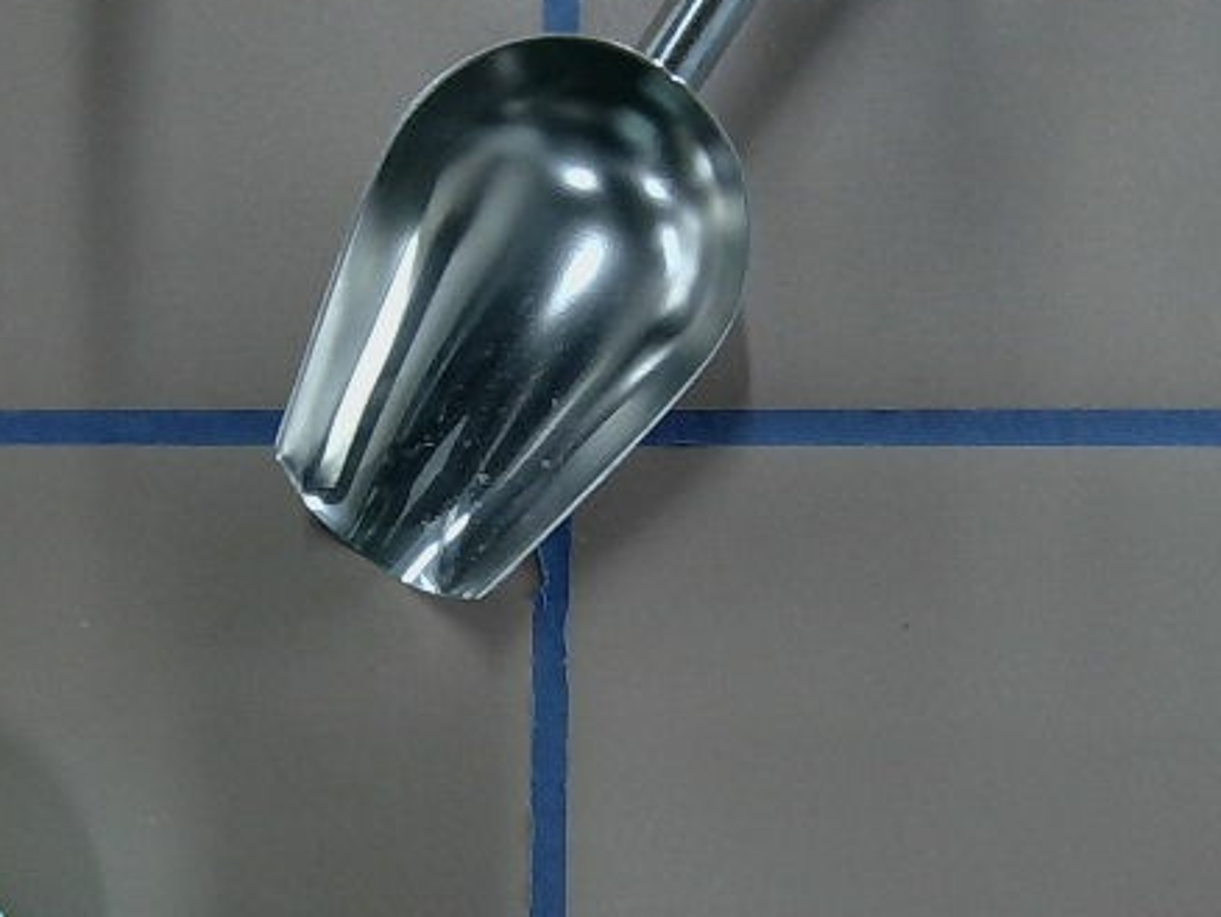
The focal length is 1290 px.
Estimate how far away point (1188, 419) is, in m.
0.343
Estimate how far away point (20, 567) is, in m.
0.372
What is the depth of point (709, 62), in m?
0.325
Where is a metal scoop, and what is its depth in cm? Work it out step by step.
Location: (511, 310)
Opposite edges: (398, 128), (747, 263)
Size in the image = √((747 - 398)² + (263 - 128)²) = 374 px
Actual size ≈ 9.5 cm
Depth = focal length × actual size / size in the image = 1290 × 9.5 / 374 = 32.8 cm
